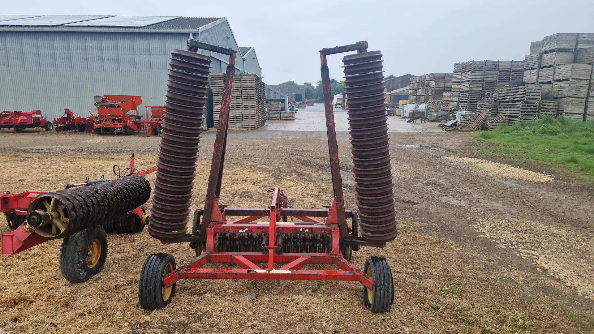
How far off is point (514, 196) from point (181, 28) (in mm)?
19004

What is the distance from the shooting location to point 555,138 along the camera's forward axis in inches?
595

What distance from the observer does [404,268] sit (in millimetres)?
4094

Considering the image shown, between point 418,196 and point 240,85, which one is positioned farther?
point 240,85

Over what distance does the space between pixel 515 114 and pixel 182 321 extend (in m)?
23.2

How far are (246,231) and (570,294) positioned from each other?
3458 millimetres

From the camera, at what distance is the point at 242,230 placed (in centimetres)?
375

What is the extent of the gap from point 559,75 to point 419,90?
60.3 ft

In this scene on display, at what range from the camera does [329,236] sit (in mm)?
4141

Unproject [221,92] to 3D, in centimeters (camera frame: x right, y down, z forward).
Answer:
(-457, -450, 2117)

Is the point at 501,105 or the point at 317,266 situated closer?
the point at 317,266

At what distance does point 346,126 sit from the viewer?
2628 centimetres

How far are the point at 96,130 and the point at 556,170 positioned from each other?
20305 mm

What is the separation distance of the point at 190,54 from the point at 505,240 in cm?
495

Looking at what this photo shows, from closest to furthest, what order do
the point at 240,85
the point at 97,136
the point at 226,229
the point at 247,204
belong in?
the point at 226,229 → the point at 247,204 → the point at 97,136 → the point at 240,85

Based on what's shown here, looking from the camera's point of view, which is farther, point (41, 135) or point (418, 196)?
point (41, 135)

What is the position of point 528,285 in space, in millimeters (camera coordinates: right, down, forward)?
(2497, 1281, 3781)

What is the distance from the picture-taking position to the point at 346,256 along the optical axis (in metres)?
4.01

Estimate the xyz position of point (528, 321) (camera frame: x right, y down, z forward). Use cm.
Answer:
(203, 135, 306)

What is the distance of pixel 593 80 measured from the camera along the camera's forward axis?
63.7 feet

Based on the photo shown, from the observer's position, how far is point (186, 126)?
3.35 metres

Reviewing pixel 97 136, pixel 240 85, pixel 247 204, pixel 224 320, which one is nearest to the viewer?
pixel 224 320

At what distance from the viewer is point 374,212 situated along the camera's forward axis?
345cm
